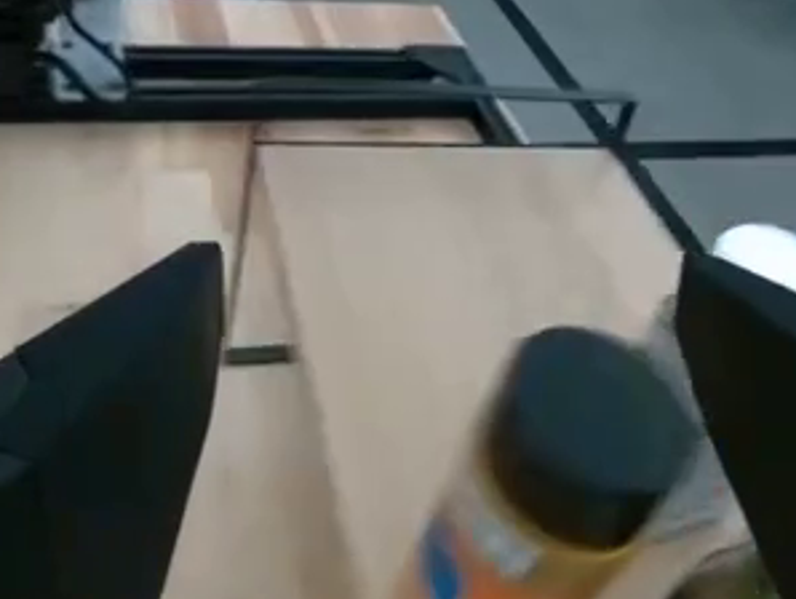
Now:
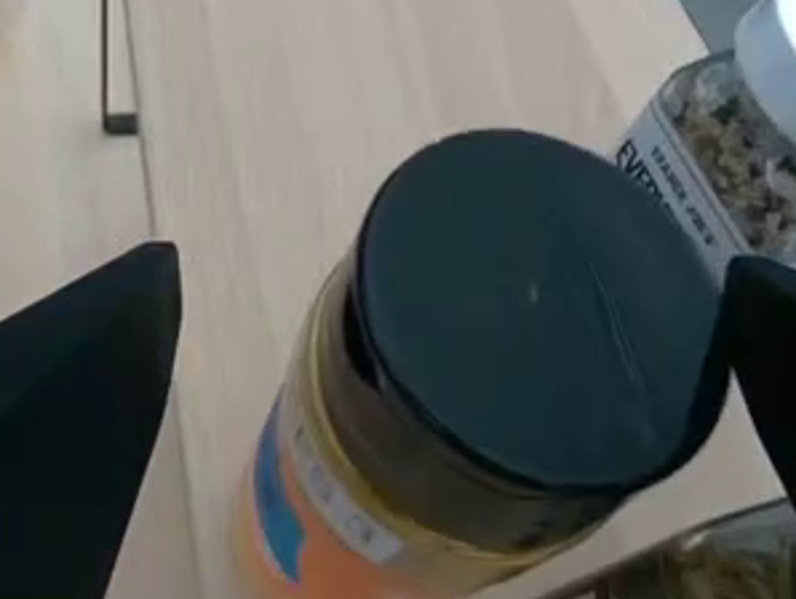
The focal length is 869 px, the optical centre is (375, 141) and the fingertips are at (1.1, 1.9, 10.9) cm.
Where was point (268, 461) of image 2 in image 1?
[435, 539]
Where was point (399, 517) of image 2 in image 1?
[536, 532]
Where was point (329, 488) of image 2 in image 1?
[484, 532]
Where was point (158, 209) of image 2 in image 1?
[324, 413]
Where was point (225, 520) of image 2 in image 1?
out of view
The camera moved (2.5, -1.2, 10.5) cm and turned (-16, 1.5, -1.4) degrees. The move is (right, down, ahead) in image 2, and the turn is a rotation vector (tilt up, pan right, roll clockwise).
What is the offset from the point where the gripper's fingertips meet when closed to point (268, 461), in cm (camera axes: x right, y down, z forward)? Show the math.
In image 1: (435, 539)
Lens distortion: small
Corrected for the turn = (435, 539) rotated by (16, -1.5, 1.4) degrees = (402, 273)
Shift in y = 273 - 461 = -188 px
Pixels from centre = 273 - 141 = 132 px
Depth = (focal length * move down - pixels from centre * move ahead) / shift = (869 * (-1.2) - 132 * 10.5) / (-188) = (-1042.8 - 1386) / (-188) = -2428.8 / (-188) = 12.9 cm
Right of the camera = (x - centre x) * depth / focal length = (268 - 375) * 12.9 / 869 = -1.6 cm
Down from the camera = (y - centre y) * depth / focal length = (461 - 141) * 12.9 / 869 = 4.8 cm
From the fingertips = (right, down, depth) - fingertips = (-1.6, 4.8, 12.9) - (1.1, 1.9, 10.9) = (-2.7, 2.9, 2.0) cm
Would the fingertips close on that exact spot? no
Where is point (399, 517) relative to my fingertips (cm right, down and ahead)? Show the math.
In image 1: (536, 532)
Lens distortion: small
Corrected for the turn = (536, 532) rotated by (16, -1.5, 1.4) degrees = (495, 269)
Shift in y = 269 - 517 = -248 px
Pixels from centre = 269 - 141 = 128 px
Depth = (focal length * move down - pixels from centre * move ahead) / shift = (869 * (-1.2) - 128 * 10.5) / (-248) = (-1042.8 - 1344) / (-248) = -2386.8 / (-248) = 9.6 cm
Right of the camera = (x - centre x) * depth / focal length = (399 - 375) * 9.6 / 869 = 0.3 cm
Down from the camera = (y - centre y) * depth / focal length = (517 - 141) * 9.6 / 869 = 4.2 cm
From the fingertips = (right, down, depth) - fingertips = (0.3, 4.2, 9.6) - (1.1, 1.9, 10.9) = (-0.8, 2.3, -1.3) cm
Would the fingertips close on that exact spot? maybe
